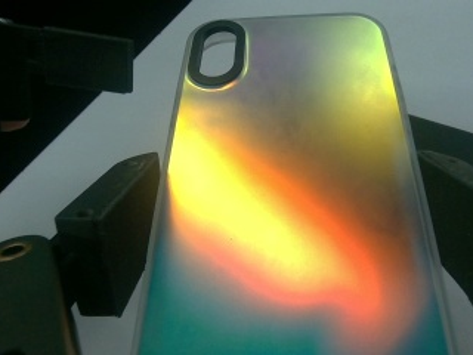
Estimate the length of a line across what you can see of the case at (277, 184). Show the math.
Real size ≈ 6.4 cm
Edges: (161, 184), (422, 184)
Size in the image = 422 − 161 = 261 px
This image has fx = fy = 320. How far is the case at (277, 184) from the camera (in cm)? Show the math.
Distance from the camera = focal length × real size / size in the image = 320 × 6.4 / 261 = 7.8 cm
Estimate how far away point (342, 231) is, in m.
0.072
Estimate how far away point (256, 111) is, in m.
0.089
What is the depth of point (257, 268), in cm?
7.1
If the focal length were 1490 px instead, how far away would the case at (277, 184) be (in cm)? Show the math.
Distance from the camera = focal length × real size / size in the image = 1490 × 6.4 / 261 = 36.5 cm
